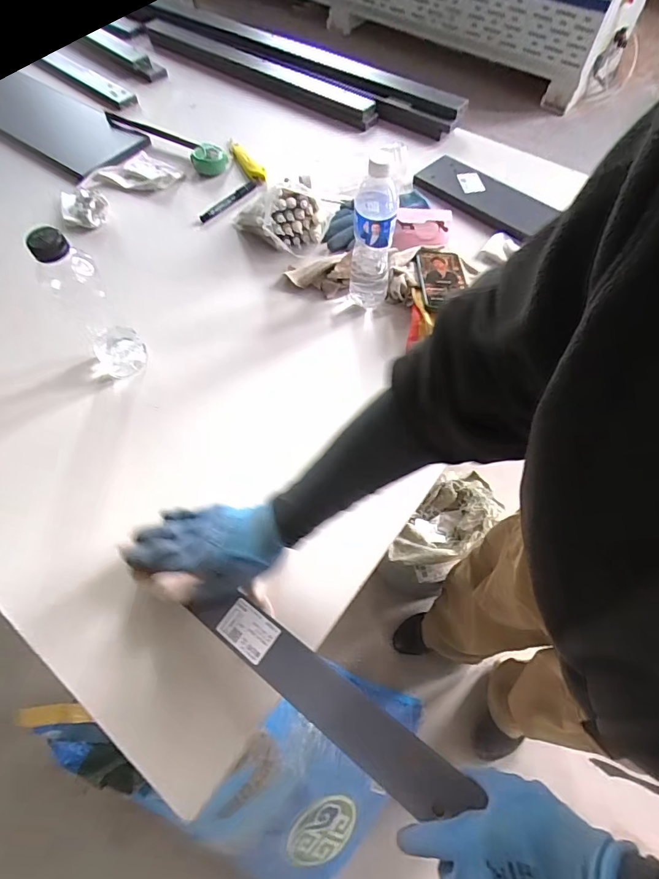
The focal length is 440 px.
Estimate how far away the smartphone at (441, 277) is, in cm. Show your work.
Opposite edges: (433, 249), (433, 313)
Physical span across the line of sight: about 10.5 cm
Span in the image = 313 - 249 = 64 px
Depth = focal length * physical span / span in the image = 440 * 10.5 / 64 = 72.2 cm
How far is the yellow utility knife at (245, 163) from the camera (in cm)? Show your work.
Opposite edges: (229, 146), (266, 181)
Physical span across the line of sight: about 10.8 cm
Span in the image = sqrt((266 - 229)^2 + (181 - 146)^2) = 51 px
Depth = focal length * physical span / span in the image = 440 * 10.8 / 51 = 93.2 cm
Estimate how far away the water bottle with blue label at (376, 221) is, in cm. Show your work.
Opposite edges: (381, 151), (370, 310)
Physical span across the line of sight: about 23.8 cm
Span in the image = sqrt((381 - 370)^2 + (310 - 151)^2) = 159 px
Depth = focal length * physical span / span in the image = 440 * 23.8 / 159 = 65.9 cm
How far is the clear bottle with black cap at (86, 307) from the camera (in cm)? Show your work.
Opposite edges: (37, 227), (133, 375)
Physical span across the line of sight: about 24.2 cm
Span in the image = sqrt((133 - 37)^2 + (375 - 227)^2) = 176 px
Depth = focal length * physical span / span in the image = 440 * 24.2 / 176 = 60.5 cm
